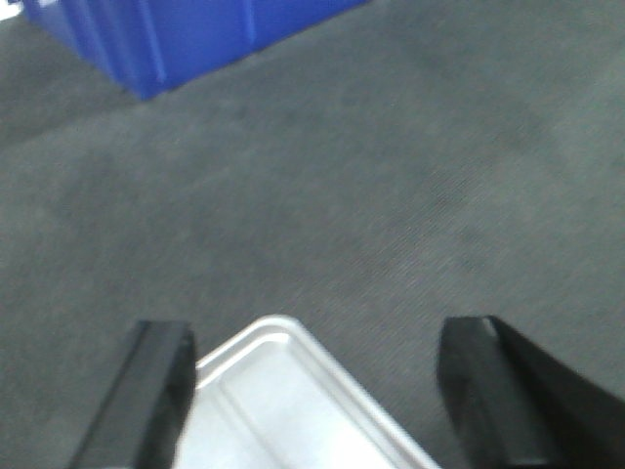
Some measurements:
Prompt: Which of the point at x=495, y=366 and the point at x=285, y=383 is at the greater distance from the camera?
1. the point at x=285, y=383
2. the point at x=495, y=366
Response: 1

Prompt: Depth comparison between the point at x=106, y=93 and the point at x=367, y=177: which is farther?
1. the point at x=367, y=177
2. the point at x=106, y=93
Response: 2

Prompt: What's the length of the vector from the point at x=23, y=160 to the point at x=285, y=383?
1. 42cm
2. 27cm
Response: 2

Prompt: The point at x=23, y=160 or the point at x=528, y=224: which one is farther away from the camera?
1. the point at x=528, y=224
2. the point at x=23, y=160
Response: 2

